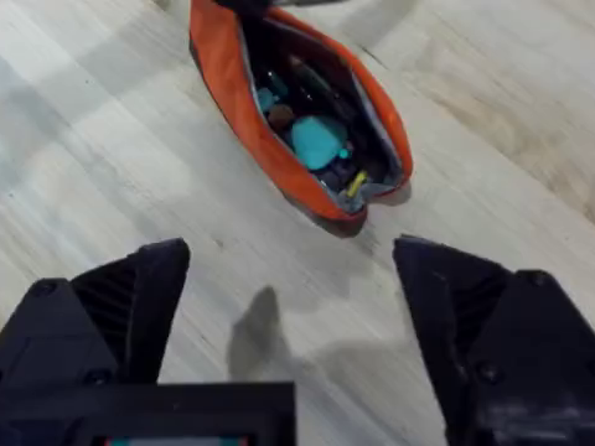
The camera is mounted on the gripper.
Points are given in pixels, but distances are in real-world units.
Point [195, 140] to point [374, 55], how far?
~6.9 inches
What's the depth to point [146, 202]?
~15.2 inches
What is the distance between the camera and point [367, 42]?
~15.8 inches
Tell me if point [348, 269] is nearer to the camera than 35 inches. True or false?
true
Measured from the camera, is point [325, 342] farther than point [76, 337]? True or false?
true
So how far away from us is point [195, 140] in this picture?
~15.5 inches
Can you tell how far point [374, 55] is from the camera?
~15.7 inches
